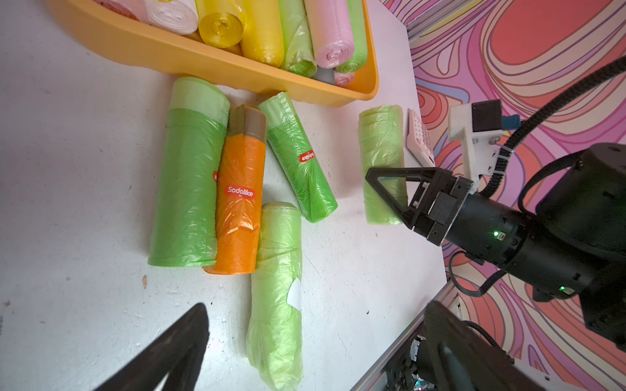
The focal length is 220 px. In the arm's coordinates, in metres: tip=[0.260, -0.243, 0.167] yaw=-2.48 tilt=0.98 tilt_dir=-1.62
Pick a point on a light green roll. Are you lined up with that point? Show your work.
Light green roll: at (275, 329)
Going straight down, the gripper lands at: (200, 277)
Gap right in the image ~ 0.053 m
Gap up in the image ~ -0.043 m
Image right, in the arm's axes = (cos(yaw), sin(yaw)) = (cos(-2.48), sin(-2.48)) = (-0.789, -0.614)
Image up, in the arm's axes = (-sin(yaw), cos(yaw)) = (0.614, -0.789)
Move = gap right * image right + gap up * image up = 0.053 * (-0.789, -0.614) + (-0.043) * (0.614, -0.789) = (-0.068, 0.001) m
New position = tip + move = (0.260, -0.243) + (-0.068, 0.001) = (0.192, -0.242) m
Length of the move = sqrt((-0.068)**2 + 0.001**2) = 0.068 m
Lined up (within 0.02 m)? 0.068 >= 0.02, so no
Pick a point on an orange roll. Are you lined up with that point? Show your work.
Orange roll: at (242, 163)
Going straight down, the gripper lands at: (200, 277)
Gap right in the image ~ 0.014 m
Gap up in the image ~ 0.096 m
Image right, in the arm's axes = (cos(yaw), sin(yaw)) = (cos(-2.48), sin(-2.48)) = (-0.789, -0.614)
Image up, in the arm's axes = (-sin(yaw), cos(yaw)) = (0.614, -0.789)
Move = gap right * image right + gap up * image up = 0.014 * (-0.789, -0.614) + 0.096 * (0.614, -0.789) = (0.048, -0.084) m
New position = tip + move = (0.260, -0.243) + (0.048, -0.084) = (0.308, -0.327) m
Length of the move = sqrt(0.048**2 + (-0.084)**2) = 0.097 m
Lined up (within 0.02 m)? 0.097 >= 0.02, so no
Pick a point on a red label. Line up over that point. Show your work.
Red label: at (240, 192)
Going straight down, the gripper lands at: (200, 277)
Gap right in the image ~ 0.014 m
Gap up in the image ~ 0.070 m
Image right, in the arm's axes = (cos(yaw), sin(yaw)) = (cos(-2.48), sin(-2.48)) = (-0.789, -0.614)
Image up, in the arm's axes = (-sin(yaw), cos(yaw)) = (0.614, -0.789)
Move = gap right * image right + gap up * image up = 0.014 * (-0.789, -0.614) + 0.070 * (0.614, -0.789) = (0.032, -0.064) m
New position = tip + move = (0.260, -0.243) + (0.032, -0.064) = (0.292, -0.307) m
Length of the move = sqrt(0.032**2 + (-0.064)**2) = 0.072 m
Lined up to begin with (within 0.02 m)? 0.072 >= 0.02, so no
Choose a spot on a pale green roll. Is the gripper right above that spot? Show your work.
Pale green roll: at (357, 60)
Going straight down, the gripper lands at: (200, 277)
Gap right in the image ~ 0.142 m
Gap up in the image ~ 0.248 m
Image right, in the arm's axes = (cos(yaw), sin(yaw)) = (cos(-2.48), sin(-2.48)) = (-0.789, -0.614)
Image up, in the arm's axes = (-sin(yaw), cos(yaw)) = (0.614, -0.789)
Move = gap right * image right + gap up * image up = 0.142 * (-0.789, -0.614) + 0.248 * (0.614, -0.789) = (0.040, -0.283) m
New position = tip + move = (0.260, -0.243) + (0.040, -0.283) = (0.300, -0.526) m
Length of the move = sqrt(0.040**2 + (-0.283)**2) = 0.286 m
Lined up (within 0.02 m)? 0.286 >= 0.02, so no
